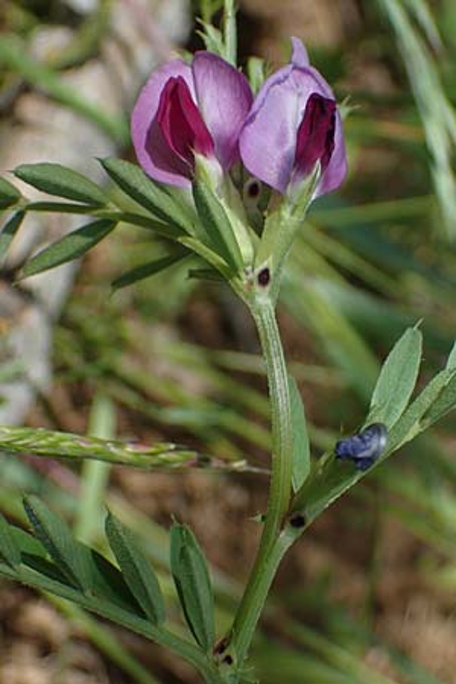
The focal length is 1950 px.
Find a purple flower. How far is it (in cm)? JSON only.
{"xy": [294, 128], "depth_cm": 24.8}
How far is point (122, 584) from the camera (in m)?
0.249
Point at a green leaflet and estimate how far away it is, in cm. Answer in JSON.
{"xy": [193, 585], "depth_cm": 24.1}
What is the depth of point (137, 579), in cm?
24.2
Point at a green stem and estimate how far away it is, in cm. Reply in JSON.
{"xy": [278, 482], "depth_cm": 24.0}
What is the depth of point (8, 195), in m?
0.266
